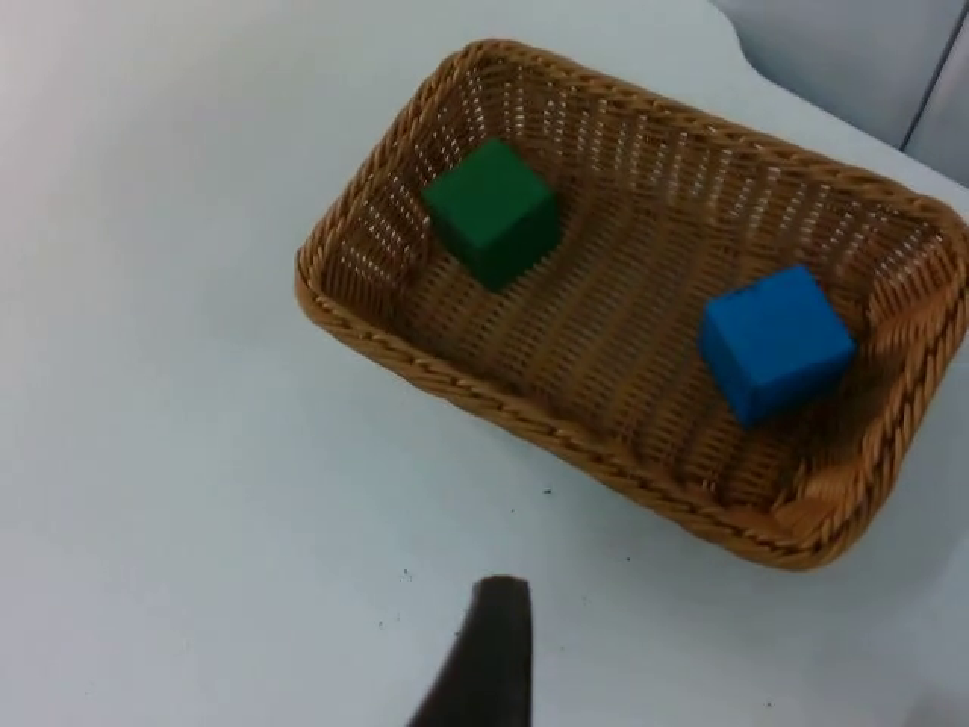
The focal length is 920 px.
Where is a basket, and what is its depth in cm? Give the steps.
Position in the image: (500, 400)
Endpoints: (382, 139), (926, 411)
Apparent size = √((926 − 382)² + (411 − 139)²) = 608 px
Actual size ≈ 29.5 cm
Distance from the camera = focal length × actual size / apparent size = 920 × 29.5 / 608 = 44.6 cm
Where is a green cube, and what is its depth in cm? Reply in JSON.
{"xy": [488, 209], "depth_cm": 46.6}
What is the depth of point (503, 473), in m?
0.478
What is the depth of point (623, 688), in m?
0.430
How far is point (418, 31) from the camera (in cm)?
60.1
